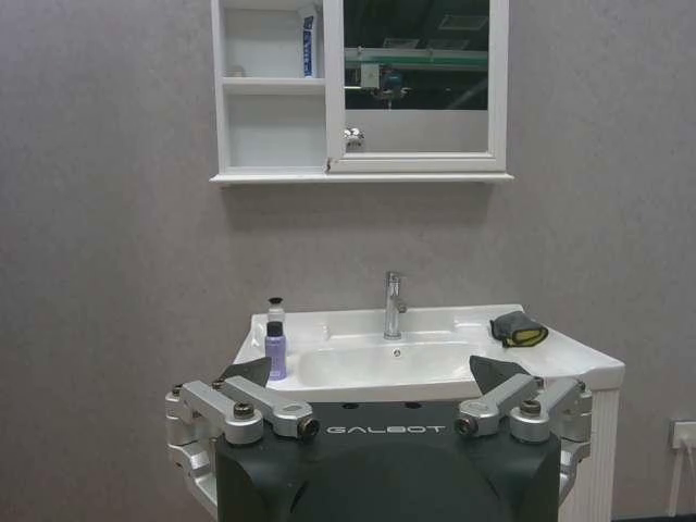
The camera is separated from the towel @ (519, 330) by one hundred eleven centimetres.
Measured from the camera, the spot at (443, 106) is one hundred thirteen centimetres away.
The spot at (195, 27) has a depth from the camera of one hundred twelve centimetres.
